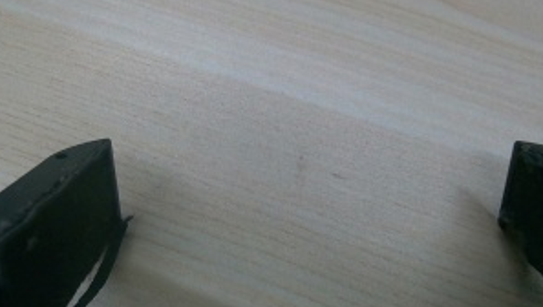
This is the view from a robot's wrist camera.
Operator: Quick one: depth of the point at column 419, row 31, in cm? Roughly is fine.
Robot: 12 cm
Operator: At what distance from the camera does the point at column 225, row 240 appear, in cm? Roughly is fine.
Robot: 10 cm
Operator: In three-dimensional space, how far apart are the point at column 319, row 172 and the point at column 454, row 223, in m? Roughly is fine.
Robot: 0.04 m
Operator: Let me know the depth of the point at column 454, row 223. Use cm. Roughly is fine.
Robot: 10 cm
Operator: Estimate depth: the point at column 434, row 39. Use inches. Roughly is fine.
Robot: 5 in
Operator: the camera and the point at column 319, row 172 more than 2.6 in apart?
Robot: yes
